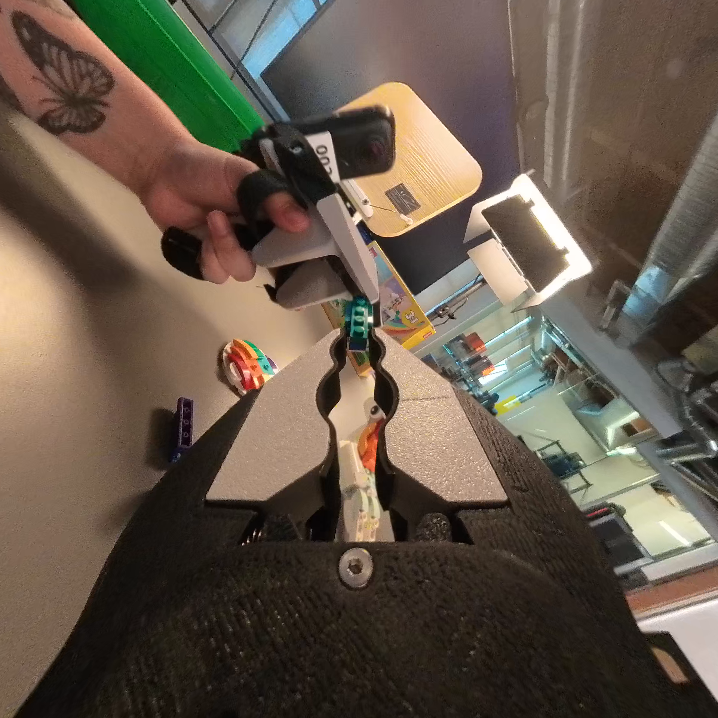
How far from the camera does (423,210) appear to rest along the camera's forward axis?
560 millimetres

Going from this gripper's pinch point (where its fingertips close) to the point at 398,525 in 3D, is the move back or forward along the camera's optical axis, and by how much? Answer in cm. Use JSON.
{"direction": "forward", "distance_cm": 14.6}

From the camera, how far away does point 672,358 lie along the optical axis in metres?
3.53

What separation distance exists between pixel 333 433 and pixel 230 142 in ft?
1.26

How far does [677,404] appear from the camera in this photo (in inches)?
142.91

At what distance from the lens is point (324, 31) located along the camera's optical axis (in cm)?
111.2

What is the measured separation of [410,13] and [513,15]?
466mm

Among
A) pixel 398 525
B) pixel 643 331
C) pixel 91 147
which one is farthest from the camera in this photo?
pixel 643 331

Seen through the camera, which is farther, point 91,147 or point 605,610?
point 91,147

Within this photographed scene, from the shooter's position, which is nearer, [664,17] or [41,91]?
[41,91]

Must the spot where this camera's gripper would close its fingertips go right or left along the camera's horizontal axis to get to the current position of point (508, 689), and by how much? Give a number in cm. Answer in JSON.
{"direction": "right", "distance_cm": 1.9}

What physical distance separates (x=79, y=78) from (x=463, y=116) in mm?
1825

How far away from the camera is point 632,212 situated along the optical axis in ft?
10.11

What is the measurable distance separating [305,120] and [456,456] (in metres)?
0.26

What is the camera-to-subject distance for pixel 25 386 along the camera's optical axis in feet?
0.42

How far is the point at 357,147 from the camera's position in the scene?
0.24m

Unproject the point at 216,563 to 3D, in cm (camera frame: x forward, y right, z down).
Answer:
(5.1, -2.4, 3.5)

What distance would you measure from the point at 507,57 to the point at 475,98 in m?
0.18

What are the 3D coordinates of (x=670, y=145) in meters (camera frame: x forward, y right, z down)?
(2.407, 2.487, -1.708)

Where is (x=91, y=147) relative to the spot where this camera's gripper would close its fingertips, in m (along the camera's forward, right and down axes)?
(0.042, -0.173, -0.124)

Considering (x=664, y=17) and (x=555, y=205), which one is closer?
(x=555, y=205)

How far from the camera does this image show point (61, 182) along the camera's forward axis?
0.677ft

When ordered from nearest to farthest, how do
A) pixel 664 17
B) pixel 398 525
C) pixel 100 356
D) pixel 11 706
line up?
pixel 11 706 → pixel 100 356 → pixel 398 525 → pixel 664 17

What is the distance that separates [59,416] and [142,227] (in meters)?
0.19

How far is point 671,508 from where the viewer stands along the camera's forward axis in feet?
14.85

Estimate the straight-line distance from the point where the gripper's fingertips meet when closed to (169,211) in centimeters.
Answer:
16.7

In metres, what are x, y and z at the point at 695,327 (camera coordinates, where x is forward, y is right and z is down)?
(3.298, 3.687, -0.350)
